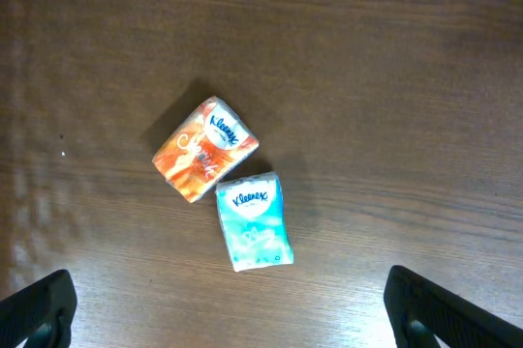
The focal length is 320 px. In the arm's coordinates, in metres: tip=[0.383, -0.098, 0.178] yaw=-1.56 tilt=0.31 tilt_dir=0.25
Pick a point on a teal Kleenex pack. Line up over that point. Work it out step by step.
Teal Kleenex pack: at (249, 196)
Where the gripper would land: (246, 186)
Gap right in the picture ≈ 0.002 m
Gap up in the picture ≈ -0.008 m
Picture right, in the arm's axes = (cos(yaw), sin(yaw)) = (cos(-1.56), sin(-1.56)) = (0.011, -1.000)
Picture up, in the arm's axes = (-sin(yaw), cos(yaw)) = (1.000, 0.011)
Move = gap right × picture right + gap up × picture up = 0.002 × (0.011, -1.000) + (-0.008) × (1.000, 0.011) = (-0.008, -0.002) m
New position = tip + move = (0.383, -0.098) + (-0.008, -0.002) = (0.375, -0.100) m
Distance to move = √((-0.008)² + (-0.002)²) = 0.008 m
Already lined up (within 0.02 m)? 0.008 < 0.02, so yes
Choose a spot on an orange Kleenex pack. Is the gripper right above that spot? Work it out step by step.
Orange Kleenex pack: at (210, 143)
Where the gripper would land: (246, 186)
Gap right in the picture ≈ -0.030 m
Gap up in the picture ≈ 0.033 m
Picture right, in the arm's axes = (cos(yaw), sin(yaw)) = (cos(-1.56), sin(-1.56)) = (0.011, -1.000)
Picture up, in the arm's axes = (-sin(yaw), cos(yaw)) = (1.000, 0.011)
Move = gap right × picture right + gap up × picture up = -0.030 × (0.011, -1.000) + 0.033 × (1.000, 0.011) = (0.033, 0.030) m
New position = tip + move = (0.383, -0.098) + (0.033, 0.030) = (0.416, -0.068) m
Distance to move = √(0.033² + 0.030²) = 0.045 m
Lined up (within 0.02 m)? 0.045 ≥ 0.02, so no
